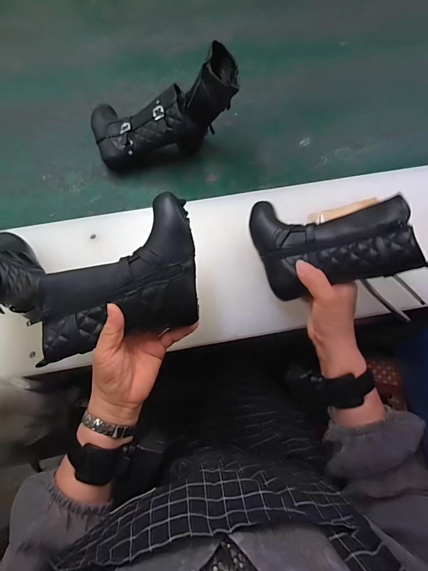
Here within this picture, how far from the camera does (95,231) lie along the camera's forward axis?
52.1 centimetres

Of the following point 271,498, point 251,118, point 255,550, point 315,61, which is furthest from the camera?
point 315,61

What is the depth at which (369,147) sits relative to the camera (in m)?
0.665

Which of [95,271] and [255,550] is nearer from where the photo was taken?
[255,550]

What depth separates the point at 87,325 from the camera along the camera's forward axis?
35.5cm

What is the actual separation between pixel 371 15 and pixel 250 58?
0.410 metres

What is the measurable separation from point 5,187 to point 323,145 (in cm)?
64.4

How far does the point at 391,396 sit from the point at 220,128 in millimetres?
652

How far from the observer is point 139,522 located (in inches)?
10.04

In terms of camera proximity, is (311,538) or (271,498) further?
(271,498)

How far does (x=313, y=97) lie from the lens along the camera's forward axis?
2.344ft

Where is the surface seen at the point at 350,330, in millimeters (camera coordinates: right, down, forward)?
(164, 53, 390)

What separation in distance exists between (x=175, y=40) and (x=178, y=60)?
0.236 feet

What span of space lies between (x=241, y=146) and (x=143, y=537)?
622 millimetres

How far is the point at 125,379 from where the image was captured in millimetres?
348

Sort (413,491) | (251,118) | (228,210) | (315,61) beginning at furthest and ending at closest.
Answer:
(315,61), (251,118), (228,210), (413,491)

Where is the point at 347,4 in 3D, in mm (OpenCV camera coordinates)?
(373, -787, 861)

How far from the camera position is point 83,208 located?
58.9cm

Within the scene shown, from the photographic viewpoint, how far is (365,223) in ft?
1.246

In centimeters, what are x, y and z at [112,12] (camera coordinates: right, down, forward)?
(-26.9, -72.2, 80.8)

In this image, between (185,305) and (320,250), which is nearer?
(185,305)

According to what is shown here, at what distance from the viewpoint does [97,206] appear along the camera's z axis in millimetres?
590

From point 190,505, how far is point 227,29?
0.976 m
